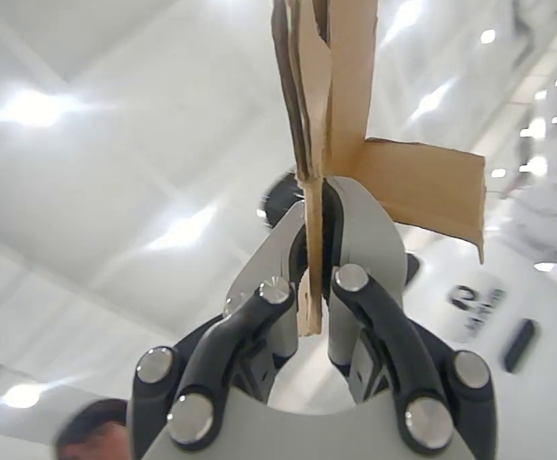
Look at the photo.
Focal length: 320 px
- how far is it pixel (234, 120) to pixel (89, 195)
In m, please.
= 2.08
- How far off is pixel (503, 63) from whoever took this picture? In m, please.
= 4.90
- Distance of pixel (96, 81) from the lens? In m, please.
= 3.69
